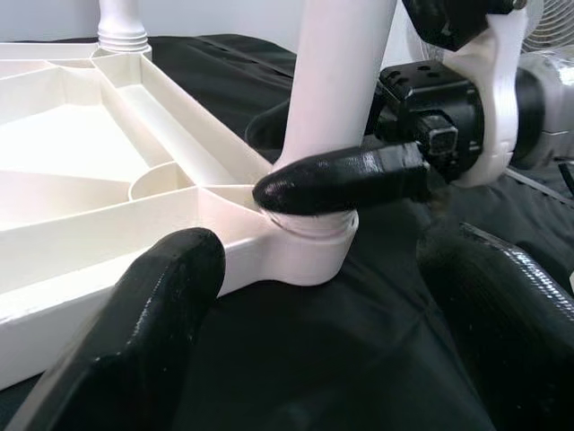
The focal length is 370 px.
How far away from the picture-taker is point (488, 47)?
0.14 meters

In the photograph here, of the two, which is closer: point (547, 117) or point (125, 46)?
point (547, 117)

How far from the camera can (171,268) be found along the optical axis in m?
0.07

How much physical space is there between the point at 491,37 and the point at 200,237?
0.433 feet

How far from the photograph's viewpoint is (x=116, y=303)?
0.201ft

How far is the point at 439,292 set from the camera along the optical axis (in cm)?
9.0

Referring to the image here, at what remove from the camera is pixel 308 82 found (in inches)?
5.66

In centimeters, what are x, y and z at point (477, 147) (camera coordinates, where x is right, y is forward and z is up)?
(7.8, 15.3, 2.8)

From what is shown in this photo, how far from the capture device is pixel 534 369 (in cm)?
6.0

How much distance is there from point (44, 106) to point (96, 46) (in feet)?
0.33

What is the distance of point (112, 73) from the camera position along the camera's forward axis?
0.34 m

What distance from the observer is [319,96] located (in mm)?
144

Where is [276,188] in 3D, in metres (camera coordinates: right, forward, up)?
(-0.006, 0.140, 0.010)

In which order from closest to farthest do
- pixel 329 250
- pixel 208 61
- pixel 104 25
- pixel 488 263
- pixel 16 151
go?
pixel 488 263 < pixel 329 250 < pixel 16 151 < pixel 104 25 < pixel 208 61

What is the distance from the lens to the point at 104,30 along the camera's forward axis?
34.3cm

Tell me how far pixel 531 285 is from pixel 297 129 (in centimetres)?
11.0

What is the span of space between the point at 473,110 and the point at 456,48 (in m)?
0.03

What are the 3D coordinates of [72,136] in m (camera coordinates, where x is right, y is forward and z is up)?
(-0.162, 0.269, 0.058)

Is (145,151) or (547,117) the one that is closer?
(547,117)

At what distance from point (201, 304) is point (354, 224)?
0.389 ft

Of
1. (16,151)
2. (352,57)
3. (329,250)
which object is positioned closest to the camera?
(352,57)

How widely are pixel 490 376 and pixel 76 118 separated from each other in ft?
1.05

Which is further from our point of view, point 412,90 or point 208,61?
point 208,61
